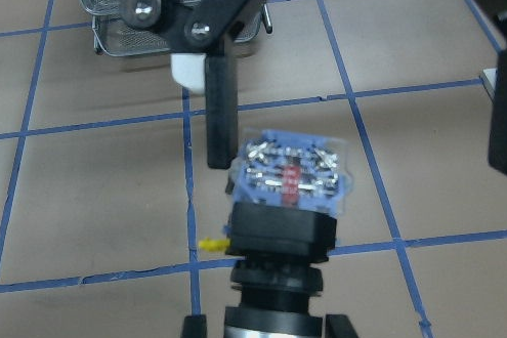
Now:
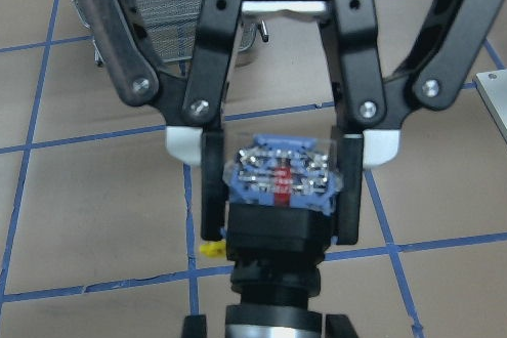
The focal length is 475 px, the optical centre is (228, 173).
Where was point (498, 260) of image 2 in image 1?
[506, 257]
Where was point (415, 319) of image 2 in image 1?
[422, 315]
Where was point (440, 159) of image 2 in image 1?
[447, 154]
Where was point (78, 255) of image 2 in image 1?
[74, 245]
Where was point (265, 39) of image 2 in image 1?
[269, 30]
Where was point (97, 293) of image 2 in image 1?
[94, 285]
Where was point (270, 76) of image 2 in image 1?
[274, 67]
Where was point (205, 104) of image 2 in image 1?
moved
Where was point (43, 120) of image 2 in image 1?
[39, 107]
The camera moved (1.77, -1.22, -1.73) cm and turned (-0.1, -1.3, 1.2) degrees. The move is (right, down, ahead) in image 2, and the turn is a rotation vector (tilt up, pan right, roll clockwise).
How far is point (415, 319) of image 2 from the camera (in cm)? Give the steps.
Same point in image 1: (422, 315)
Lens distortion: small
With the camera's turn undone = (422, 315) rotated by (0.1, 1.3, -1.2) degrees = (438, 311)
Shift in x = 438 - 415 = 23 px
Pixels from centre = 438 - 228 = 210 px
Depth = (focal length * move right - pixels from centre * move ahead) / shift = (475 * 1.77 - 210 * (-1.73)) / 23 = (840.75 - (-363.3)) / 23 = 1204.05 / 23 = 52.4 cm
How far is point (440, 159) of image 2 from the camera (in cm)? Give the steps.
Same point in image 1: (447, 154)
Lens distortion: small
With the camera's turn undone = (447, 154) rotated by (0.1, 1.3, -1.2) degrees = (460, 148)
Shift in x = 460 - 440 = 20 px
Pixels from centre = 460 - 228 = 232 px
Depth = (focal length * move right - pixels from centre * move ahead) / shift = (475 * 1.77 - 232 * (-1.73)) / 20 = (840.75 - (-401.36)) / 20 = 1242.11 / 20 = 62.1 cm
